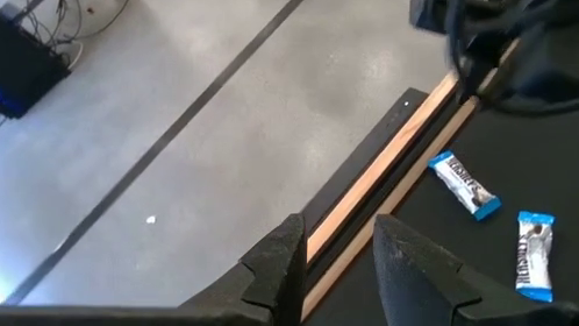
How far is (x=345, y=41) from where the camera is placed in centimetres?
176.3

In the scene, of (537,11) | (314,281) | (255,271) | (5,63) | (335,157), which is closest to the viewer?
(255,271)

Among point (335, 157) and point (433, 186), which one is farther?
point (335, 157)

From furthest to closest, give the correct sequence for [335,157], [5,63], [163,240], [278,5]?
[5,63]
[278,5]
[163,240]
[335,157]

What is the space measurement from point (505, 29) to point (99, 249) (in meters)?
1.87

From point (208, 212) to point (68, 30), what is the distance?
6.399 ft

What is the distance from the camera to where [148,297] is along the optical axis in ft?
5.07

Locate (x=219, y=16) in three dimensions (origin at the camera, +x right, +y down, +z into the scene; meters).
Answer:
(-0.401, -0.838, 2.192)

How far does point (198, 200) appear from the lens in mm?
1669

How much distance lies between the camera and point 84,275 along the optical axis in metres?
1.72

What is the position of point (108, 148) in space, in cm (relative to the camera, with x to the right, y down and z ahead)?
(-95.2, -7.6, 203.2)

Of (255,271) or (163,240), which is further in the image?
(163,240)

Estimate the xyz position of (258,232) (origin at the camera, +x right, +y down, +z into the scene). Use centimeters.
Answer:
(-12.0, 27.3, 149.2)

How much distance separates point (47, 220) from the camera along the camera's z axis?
6.422ft

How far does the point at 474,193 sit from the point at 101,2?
2.99m

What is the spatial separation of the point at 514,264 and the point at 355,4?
1.72 metres

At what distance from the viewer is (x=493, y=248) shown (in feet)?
1.30

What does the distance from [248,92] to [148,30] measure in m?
0.98

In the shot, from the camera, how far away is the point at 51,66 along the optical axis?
2412 millimetres

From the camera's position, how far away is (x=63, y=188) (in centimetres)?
201.8

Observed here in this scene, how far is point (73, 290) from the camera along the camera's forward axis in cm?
169.7

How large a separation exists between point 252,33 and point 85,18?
1.43 metres

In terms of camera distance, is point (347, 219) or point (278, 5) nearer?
point (347, 219)
